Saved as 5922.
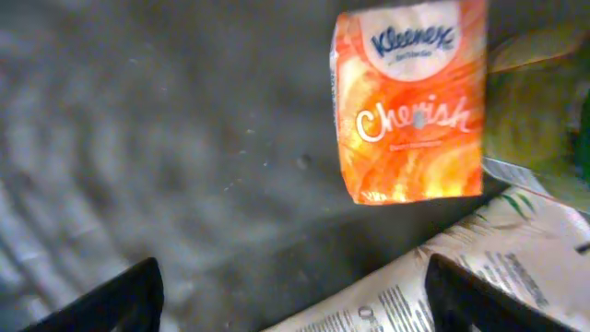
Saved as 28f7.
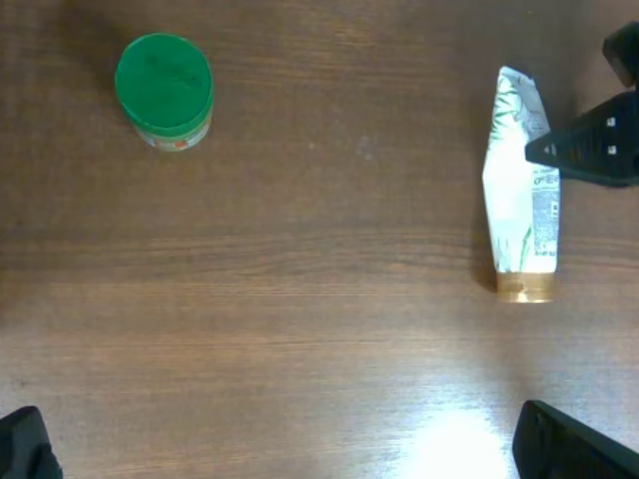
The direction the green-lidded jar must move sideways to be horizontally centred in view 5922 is left.
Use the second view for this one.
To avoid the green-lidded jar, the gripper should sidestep right.
